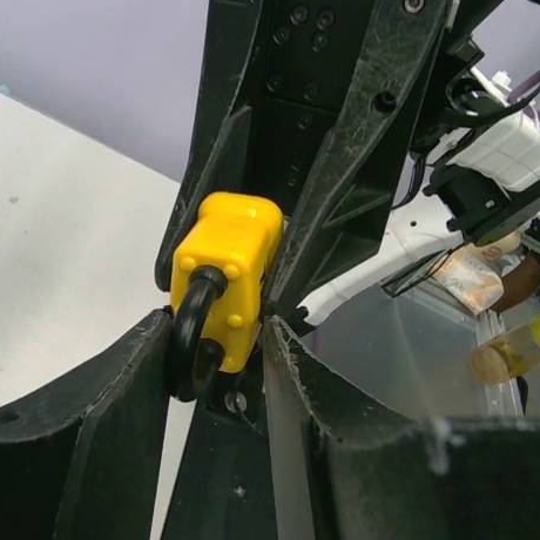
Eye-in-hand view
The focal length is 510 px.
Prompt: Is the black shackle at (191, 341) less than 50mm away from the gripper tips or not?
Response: yes

